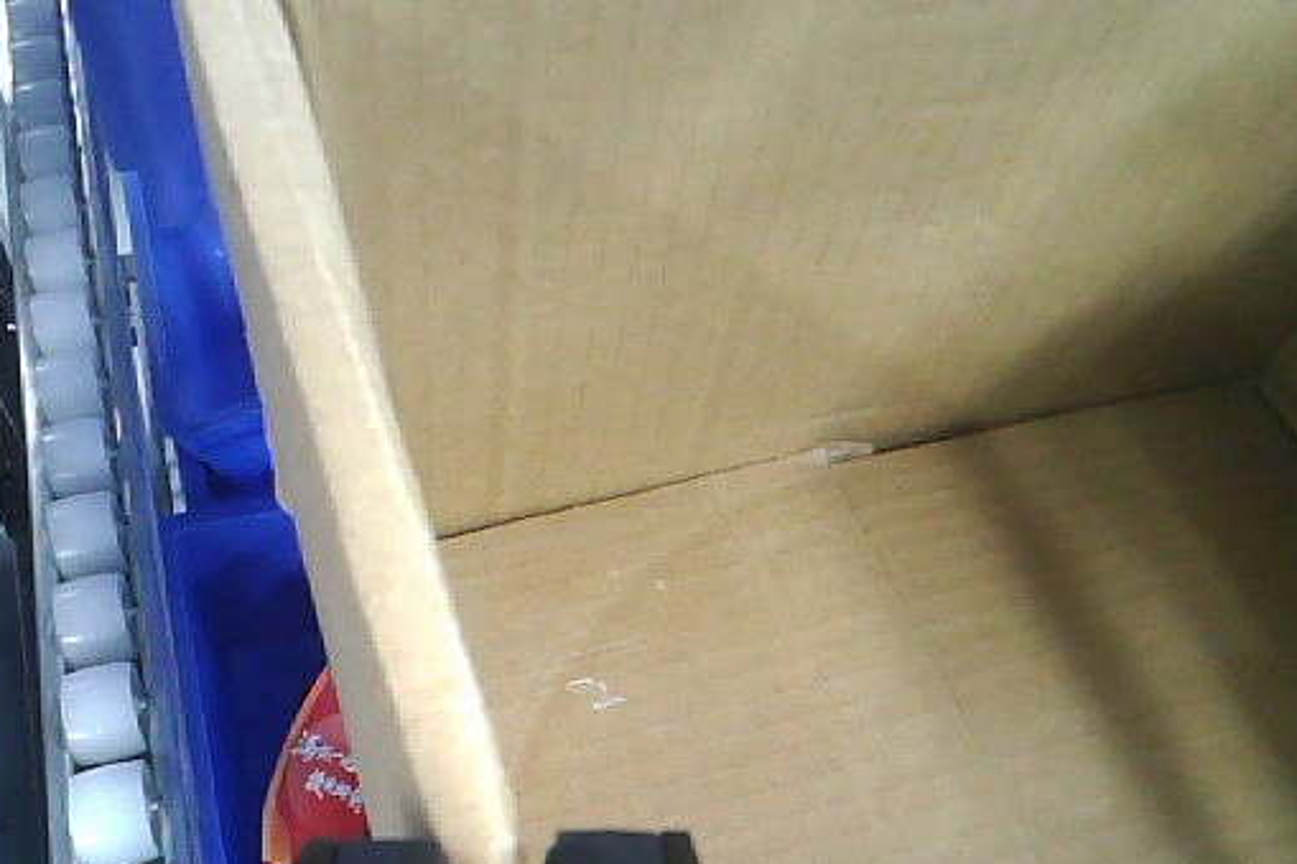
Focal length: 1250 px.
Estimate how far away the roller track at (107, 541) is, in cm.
45.1
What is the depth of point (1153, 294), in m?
0.338
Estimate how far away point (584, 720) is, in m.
0.334
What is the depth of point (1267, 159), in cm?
30.2
